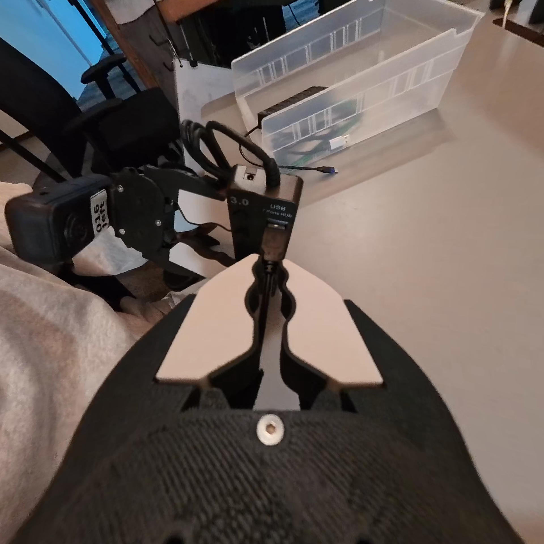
Euclidean distance point (375, 205) to point (338, 224) (millimetres) = 56
point (395, 363) depth estimate (millimetres) = 70
point (338, 224) depth value (millimetres) = 310
